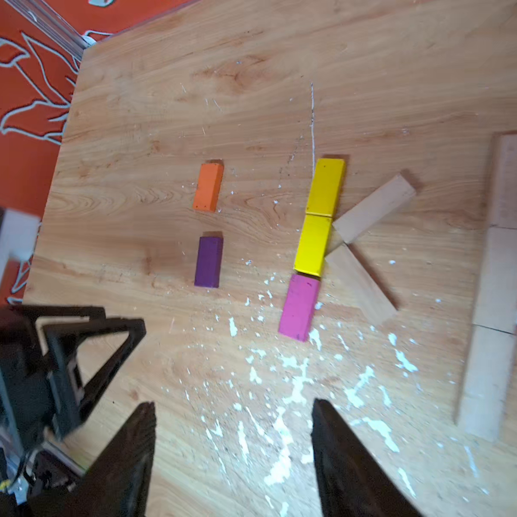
1. The gripper tips — how far from the magenta block at (302, 293) in cm?
The gap is 21.6 centimeters.
2. Where is the yellow block at (322, 200) left-right relative to the gripper fingers, and how far in cm?
I'd say 9.0 centimeters right.
3. How far to go forward till I'm level with the yellow block at (322, 200) in cm?
23.9 centimeters along the approach axis.
